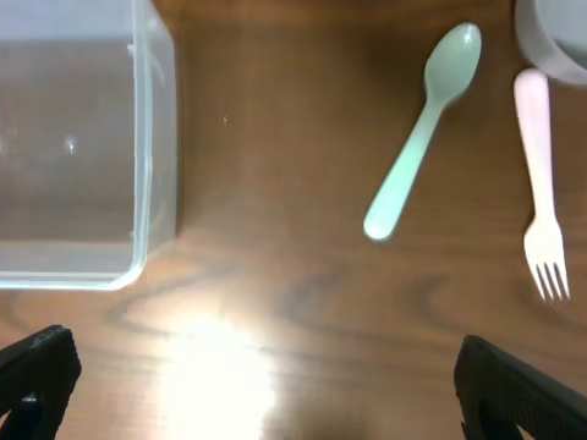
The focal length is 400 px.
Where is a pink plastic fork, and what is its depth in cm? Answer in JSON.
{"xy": [539, 183], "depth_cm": 27.7}
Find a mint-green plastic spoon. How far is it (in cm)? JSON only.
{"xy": [421, 128], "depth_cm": 28.4}
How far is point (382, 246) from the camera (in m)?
0.295
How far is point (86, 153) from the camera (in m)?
0.311
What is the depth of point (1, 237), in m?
0.323
